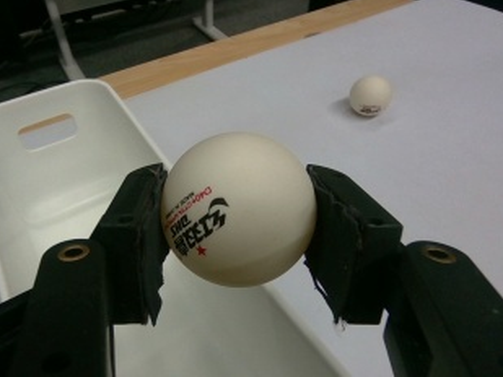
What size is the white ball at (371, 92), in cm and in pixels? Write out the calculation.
True size ≈ 4.0 cm
Edge pixels: (371, 75), (371, 116)
Size in pixels = 116 − 75 = 41 px
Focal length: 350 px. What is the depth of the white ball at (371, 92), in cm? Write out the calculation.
Distance = focal length × true size / size in pixels = 350 × 4.0 / 41 = 34.1 cm
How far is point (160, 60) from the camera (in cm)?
50.4
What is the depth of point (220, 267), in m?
0.07
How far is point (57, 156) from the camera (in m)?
0.28
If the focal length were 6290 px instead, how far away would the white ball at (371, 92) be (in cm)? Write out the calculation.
Distance = focal length × true size / size in pixels = 6290 × 4.0 / 41 = 613.7 cm
